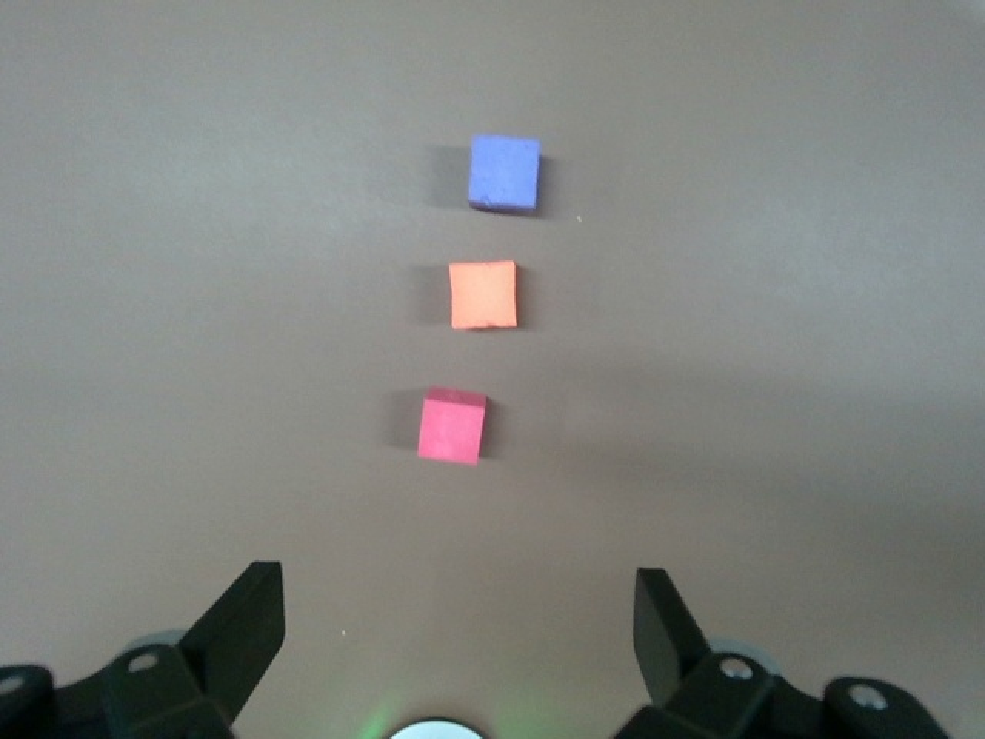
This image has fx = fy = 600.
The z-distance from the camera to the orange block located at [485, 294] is 56.0 centimetres.
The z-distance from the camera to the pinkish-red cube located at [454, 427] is 58.7 centimetres.
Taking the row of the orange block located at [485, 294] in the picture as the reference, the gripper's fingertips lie below it.
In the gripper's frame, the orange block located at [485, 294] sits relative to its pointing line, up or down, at 10.3 centimetres up.
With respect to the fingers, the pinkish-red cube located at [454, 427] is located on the left.
